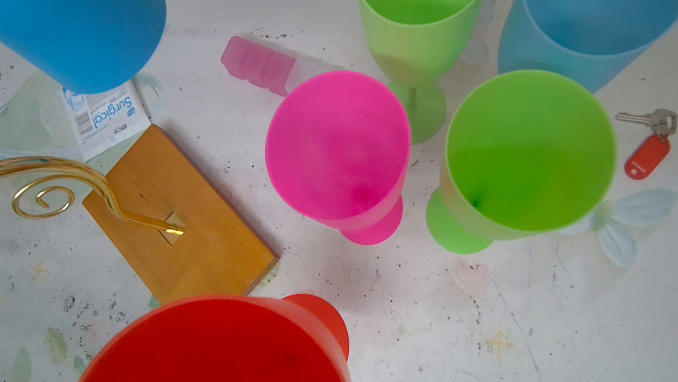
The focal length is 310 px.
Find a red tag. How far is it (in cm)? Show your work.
Location: (651, 152)
Opposite edges: (630, 177), (664, 137)
Apparent span = sqrt((664 - 630)^2 + (177 - 137)^2) = 52 px
Physical span: about 4.9 cm
Distance from the camera = focal length * physical span / apparent span = 310 * 4.9 / 52 = 29.2 cm
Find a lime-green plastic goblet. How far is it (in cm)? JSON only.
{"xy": [529, 155], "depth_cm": 21.8}
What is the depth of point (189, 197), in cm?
34.6
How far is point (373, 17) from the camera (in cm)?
18.6
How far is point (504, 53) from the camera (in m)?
0.21
